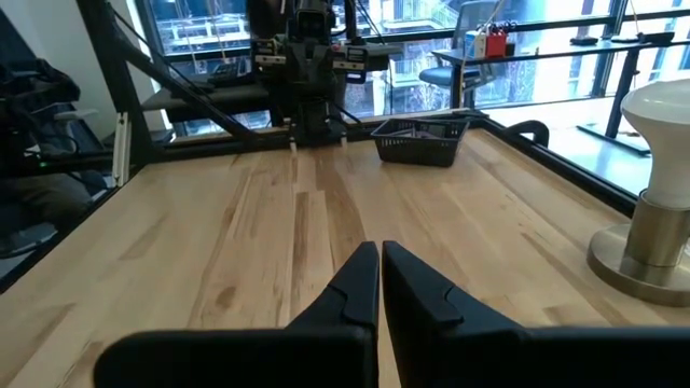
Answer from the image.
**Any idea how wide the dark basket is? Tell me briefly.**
The width across the dark basket works out to 14.2 centimeters.

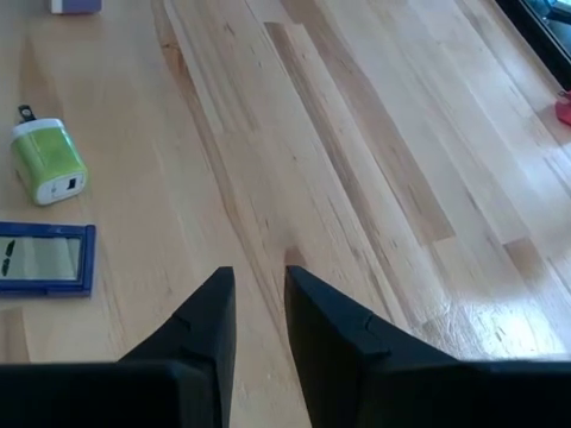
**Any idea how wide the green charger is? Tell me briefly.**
The width across the green charger works out to 3.0 centimeters.

